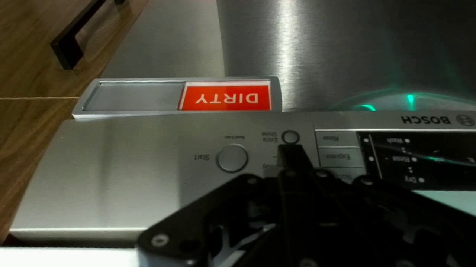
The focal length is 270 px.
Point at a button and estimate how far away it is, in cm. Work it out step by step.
Location: (232, 158)
Opposite edges: (217, 158), (247, 158)
Apparent span = 247 - 217 = 30 px
Physical span ~ 2.1 cm
Depth = focal length * physical span / apparent span = 270 * 2.1 / 30 = 18.9 cm
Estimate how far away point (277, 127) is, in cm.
20.4
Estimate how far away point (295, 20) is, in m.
0.358
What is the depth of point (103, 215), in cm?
17.3
